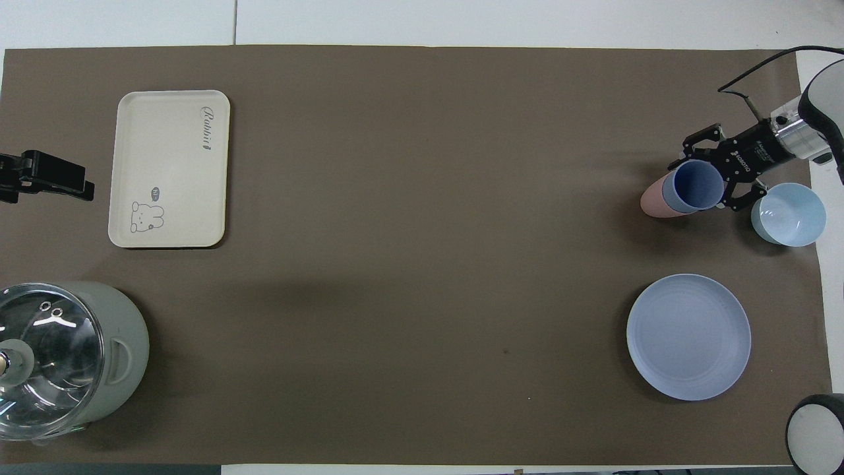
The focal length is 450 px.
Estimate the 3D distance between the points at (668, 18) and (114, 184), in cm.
113.6
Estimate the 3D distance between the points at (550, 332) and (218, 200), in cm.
67.1
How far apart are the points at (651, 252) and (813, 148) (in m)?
0.286
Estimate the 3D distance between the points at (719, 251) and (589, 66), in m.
0.434
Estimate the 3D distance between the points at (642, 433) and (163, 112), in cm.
108.6
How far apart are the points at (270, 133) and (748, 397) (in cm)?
101.7
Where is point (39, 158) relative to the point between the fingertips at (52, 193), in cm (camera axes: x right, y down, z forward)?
6.5, -2.5, -9.4
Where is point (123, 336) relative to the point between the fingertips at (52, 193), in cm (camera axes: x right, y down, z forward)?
-6.0, 21.2, 21.6
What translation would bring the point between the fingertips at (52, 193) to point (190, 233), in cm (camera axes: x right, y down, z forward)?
-0.6, 4.3, 32.6
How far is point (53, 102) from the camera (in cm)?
88.9
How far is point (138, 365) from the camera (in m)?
0.773
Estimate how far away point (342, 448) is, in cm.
81.5
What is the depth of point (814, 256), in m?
0.847
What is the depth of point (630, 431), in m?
0.815
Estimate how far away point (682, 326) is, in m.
0.834
